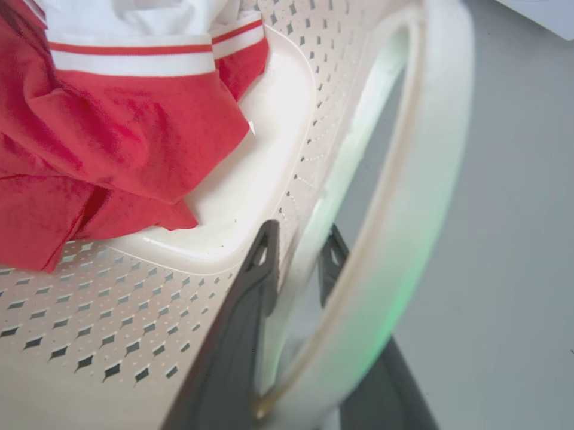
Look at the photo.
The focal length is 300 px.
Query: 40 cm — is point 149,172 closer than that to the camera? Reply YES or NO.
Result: YES.
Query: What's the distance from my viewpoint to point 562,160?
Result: ~33.8 cm.
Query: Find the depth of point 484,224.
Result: ~34.7 cm.
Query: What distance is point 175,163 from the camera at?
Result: ~18.5 cm.
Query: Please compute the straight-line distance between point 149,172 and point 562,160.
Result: ~44.7 cm.
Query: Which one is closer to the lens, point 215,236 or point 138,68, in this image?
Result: Point 138,68.
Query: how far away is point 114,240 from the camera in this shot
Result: ~22.2 cm.
